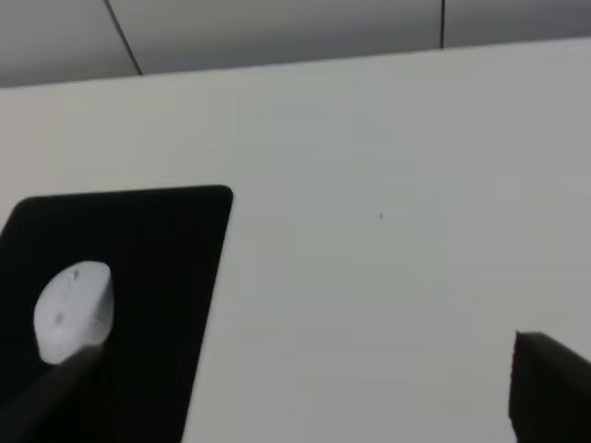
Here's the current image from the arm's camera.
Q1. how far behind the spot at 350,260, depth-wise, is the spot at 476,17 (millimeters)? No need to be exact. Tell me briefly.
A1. I'd say 212 mm.

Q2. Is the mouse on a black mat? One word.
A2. Yes

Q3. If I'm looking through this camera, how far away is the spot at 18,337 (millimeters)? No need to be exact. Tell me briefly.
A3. Close to 483 mm.

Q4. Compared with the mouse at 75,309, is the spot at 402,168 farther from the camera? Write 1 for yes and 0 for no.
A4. 1

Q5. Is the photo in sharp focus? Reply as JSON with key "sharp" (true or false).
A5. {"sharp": false}

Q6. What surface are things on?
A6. Things are on a plain, pale tabletop.

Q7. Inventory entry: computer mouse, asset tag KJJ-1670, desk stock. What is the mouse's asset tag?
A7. The mouse's asset tag is KJJ-1670.

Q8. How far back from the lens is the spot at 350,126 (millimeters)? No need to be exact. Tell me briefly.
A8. The camera is 587 mm from the spot at 350,126.

